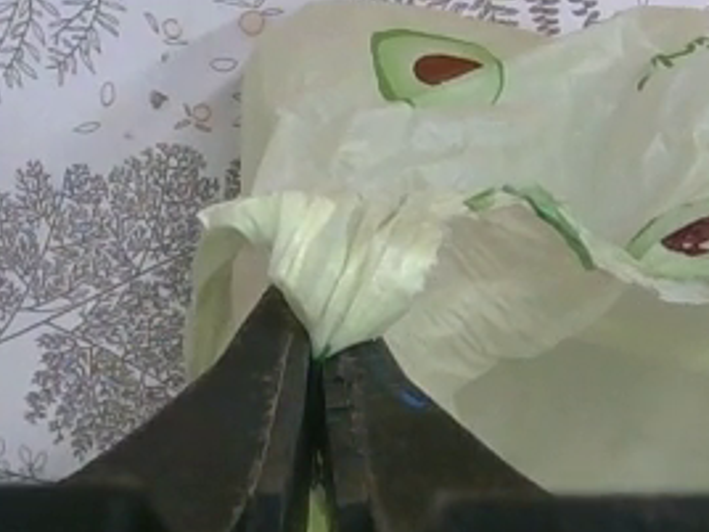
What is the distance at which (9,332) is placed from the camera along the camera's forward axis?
29.3cm

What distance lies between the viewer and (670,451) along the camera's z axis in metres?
0.33

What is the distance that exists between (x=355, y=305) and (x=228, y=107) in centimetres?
21.2

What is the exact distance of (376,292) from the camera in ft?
0.41

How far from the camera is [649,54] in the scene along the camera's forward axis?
0.885ft

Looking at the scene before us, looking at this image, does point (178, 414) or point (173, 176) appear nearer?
point (178, 414)

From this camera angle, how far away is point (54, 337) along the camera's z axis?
0.978 ft

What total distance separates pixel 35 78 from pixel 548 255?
17.9 cm

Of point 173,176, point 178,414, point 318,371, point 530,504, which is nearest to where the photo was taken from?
point 530,504

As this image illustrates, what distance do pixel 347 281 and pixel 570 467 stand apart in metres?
0.22

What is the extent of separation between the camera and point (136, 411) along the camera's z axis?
0.998ft

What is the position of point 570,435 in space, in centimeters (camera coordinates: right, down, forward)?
(6.5, 5.1, 32.3)

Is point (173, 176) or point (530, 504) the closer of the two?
point (530, 504)

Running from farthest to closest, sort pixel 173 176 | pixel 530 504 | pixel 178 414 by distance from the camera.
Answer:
pixel 173 176, pixel 178 414, pixel 530 504

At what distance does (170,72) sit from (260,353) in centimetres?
22.1

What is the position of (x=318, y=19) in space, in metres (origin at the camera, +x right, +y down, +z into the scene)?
(-0.011, -0.078, 0.323)

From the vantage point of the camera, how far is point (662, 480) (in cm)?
32.5

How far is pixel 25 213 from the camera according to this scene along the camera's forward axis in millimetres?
299

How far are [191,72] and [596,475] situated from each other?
0.578ft

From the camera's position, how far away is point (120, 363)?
304mm

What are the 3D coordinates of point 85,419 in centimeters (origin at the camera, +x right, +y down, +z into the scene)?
(-7.7, 4.4, 29.9)

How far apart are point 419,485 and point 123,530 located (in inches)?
1.71
